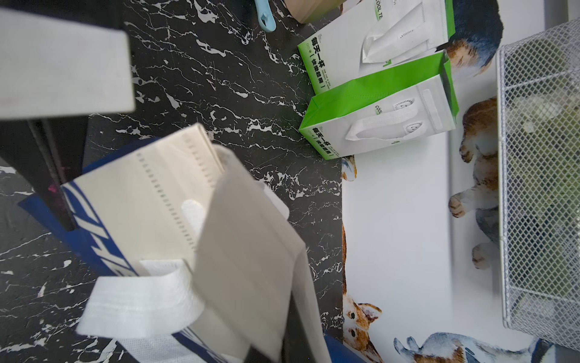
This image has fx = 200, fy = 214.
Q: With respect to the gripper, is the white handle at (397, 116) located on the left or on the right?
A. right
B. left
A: A
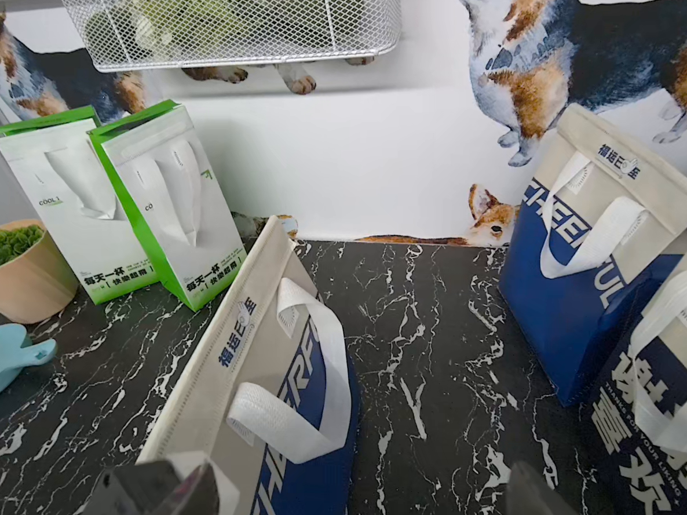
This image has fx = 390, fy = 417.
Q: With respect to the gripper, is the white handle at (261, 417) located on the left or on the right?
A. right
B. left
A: B
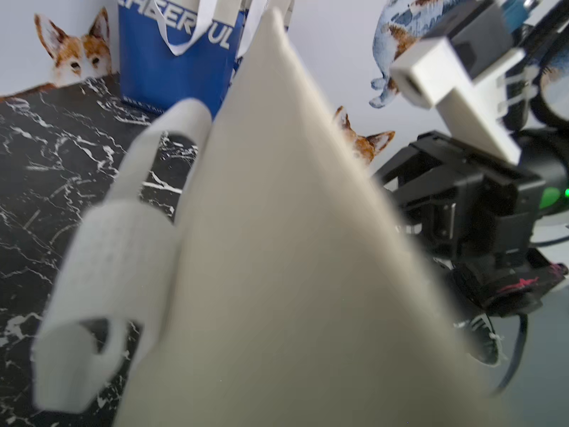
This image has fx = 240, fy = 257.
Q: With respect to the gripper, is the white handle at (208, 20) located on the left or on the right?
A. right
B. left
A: B
